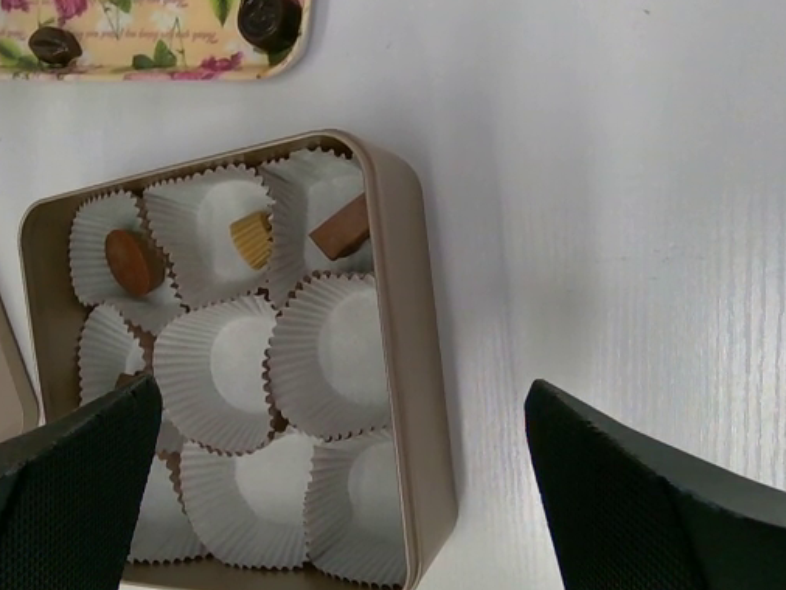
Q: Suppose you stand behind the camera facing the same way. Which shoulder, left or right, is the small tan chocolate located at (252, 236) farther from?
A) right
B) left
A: A
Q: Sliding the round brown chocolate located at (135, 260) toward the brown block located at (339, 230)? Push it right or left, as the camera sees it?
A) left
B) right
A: B
